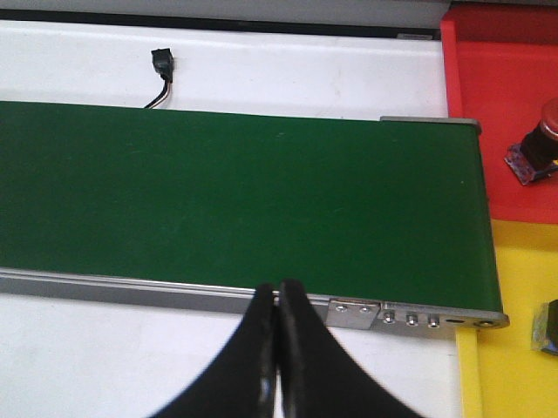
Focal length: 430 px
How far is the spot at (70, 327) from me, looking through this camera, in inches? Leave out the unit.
13.8
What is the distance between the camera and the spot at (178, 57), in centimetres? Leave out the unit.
49.1
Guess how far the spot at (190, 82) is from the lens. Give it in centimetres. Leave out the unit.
47.2
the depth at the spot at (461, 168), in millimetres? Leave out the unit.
325
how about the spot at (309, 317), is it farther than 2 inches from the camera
yes
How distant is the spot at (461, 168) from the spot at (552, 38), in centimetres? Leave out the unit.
25.6
